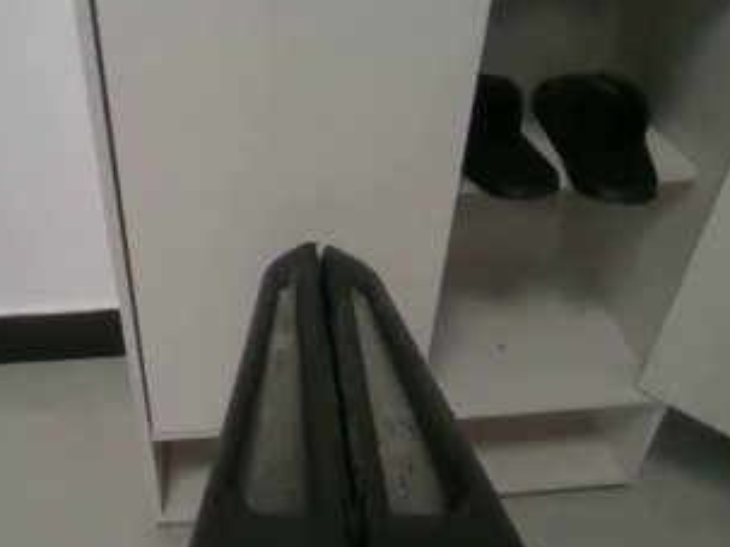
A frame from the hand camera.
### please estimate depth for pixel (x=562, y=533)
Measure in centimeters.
Its depth is about 79.0 centimeters.

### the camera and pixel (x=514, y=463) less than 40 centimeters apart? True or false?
false

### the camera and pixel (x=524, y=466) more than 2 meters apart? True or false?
false

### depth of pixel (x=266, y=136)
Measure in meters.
Maybe 0.500 meters.

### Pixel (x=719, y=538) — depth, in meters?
Roughly 0.807 meters.

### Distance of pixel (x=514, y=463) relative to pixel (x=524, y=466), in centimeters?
Close to 1.0 centimeters.

